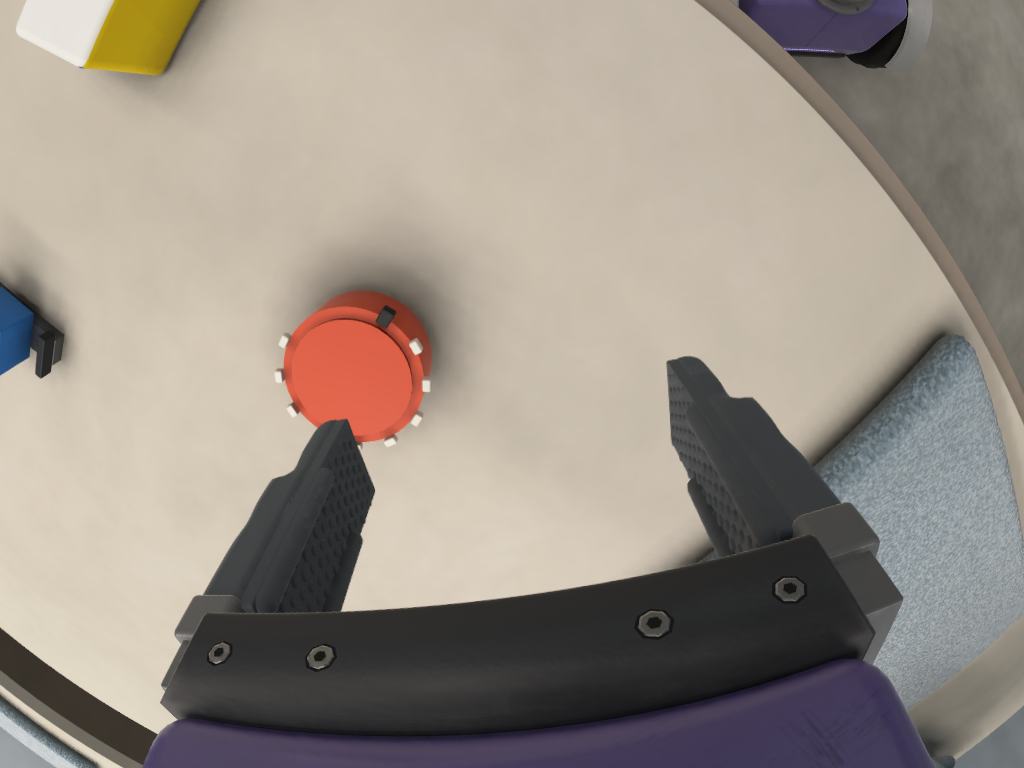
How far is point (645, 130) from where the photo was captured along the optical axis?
287 mm

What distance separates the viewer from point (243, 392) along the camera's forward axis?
362mm

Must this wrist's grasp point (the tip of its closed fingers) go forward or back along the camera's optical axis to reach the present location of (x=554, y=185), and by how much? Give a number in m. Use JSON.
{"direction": "forward", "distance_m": 0.150}

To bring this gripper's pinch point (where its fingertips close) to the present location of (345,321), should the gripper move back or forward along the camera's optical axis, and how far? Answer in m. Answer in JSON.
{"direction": "forward", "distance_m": 0.137}

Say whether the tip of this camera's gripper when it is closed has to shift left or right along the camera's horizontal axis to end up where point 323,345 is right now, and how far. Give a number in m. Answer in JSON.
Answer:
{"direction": "left", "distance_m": 0.113}

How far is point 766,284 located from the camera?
1.079 feet

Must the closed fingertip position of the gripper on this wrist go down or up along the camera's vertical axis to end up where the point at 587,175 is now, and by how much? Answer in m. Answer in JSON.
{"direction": "up", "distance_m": 0.143}

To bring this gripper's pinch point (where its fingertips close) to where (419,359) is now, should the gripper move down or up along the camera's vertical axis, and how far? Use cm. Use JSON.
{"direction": "up", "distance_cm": 2.8}

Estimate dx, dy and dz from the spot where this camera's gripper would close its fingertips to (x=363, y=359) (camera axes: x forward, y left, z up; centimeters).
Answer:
(14.7, 8.9, 2.9)

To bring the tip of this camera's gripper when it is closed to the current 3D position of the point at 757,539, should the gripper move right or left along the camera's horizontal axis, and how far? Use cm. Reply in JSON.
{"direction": "right", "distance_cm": 4.2}

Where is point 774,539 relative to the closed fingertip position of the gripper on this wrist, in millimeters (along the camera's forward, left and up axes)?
(-76, -44, -12)

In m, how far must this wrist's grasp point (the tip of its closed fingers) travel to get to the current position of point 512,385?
0.208

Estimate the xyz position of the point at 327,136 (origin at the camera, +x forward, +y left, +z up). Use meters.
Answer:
(0.286, 0.116, 0.156)

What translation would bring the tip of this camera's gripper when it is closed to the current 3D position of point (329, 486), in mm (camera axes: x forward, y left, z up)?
(-30, 46, -12)

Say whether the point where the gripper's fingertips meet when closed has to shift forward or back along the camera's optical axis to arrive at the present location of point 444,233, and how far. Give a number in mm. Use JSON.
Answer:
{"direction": "forward", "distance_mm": 163}

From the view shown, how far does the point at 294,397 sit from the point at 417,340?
94 millimetres

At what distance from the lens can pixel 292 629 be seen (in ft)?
0.210

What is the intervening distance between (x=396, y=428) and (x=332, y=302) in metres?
0.089

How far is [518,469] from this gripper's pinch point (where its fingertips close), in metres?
0.244

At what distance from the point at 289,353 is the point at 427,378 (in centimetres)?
8.9
